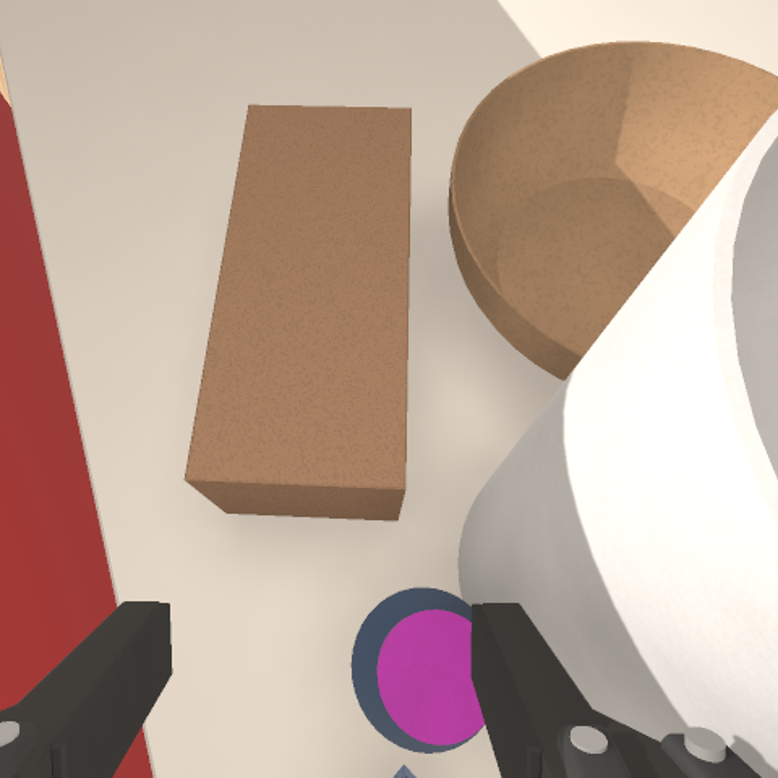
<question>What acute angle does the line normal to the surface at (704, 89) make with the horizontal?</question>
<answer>9°</answer>
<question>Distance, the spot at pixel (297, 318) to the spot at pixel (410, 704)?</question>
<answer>0.146 m</answer>
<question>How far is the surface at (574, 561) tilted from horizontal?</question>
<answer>90°</answer>
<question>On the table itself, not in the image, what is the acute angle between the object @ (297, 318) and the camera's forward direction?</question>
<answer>2°</answer>
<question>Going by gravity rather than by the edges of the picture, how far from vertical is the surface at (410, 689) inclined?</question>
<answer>90°</answer>
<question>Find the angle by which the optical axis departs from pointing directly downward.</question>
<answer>23°</answer>
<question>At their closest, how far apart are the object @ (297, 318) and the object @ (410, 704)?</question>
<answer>0.034 m</answer>
